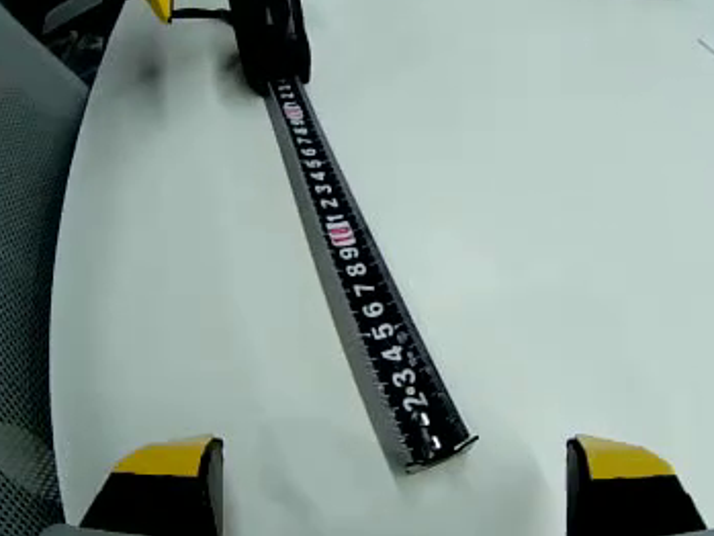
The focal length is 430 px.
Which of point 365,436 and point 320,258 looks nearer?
point 365,436

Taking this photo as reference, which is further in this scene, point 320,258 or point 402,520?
point 320,258

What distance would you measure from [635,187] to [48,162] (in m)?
0.407

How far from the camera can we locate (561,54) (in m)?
0.282

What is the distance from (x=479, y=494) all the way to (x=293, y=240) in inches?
5.41

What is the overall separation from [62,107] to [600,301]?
421 mm

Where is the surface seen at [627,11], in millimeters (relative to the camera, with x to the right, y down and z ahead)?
(285, -270, 336)

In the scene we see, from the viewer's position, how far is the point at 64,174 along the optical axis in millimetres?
285

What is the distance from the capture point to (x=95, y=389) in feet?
0.554

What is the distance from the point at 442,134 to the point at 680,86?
223mm

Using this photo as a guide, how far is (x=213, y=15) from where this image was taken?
0.367m

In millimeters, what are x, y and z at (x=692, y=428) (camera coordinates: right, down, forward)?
(139, 71, 133)

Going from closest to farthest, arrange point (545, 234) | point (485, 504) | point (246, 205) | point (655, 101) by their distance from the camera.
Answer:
point (485, 504) → point (545, 234) → point (246, 205) → point (655, 101)

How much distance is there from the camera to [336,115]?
0.254 m

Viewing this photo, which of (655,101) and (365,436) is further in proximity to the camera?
(655,101)

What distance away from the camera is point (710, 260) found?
174 mm

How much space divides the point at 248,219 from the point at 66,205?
139 millimetres

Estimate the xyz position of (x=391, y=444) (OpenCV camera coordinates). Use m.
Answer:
(0.012, 0.065, 0.150)

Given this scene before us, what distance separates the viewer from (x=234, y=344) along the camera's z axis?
17.8 cm

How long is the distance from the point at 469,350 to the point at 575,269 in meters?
0.066

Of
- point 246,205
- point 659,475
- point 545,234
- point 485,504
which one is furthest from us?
point 246,205

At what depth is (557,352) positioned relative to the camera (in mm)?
162

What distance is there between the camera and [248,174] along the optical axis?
0.232 metres
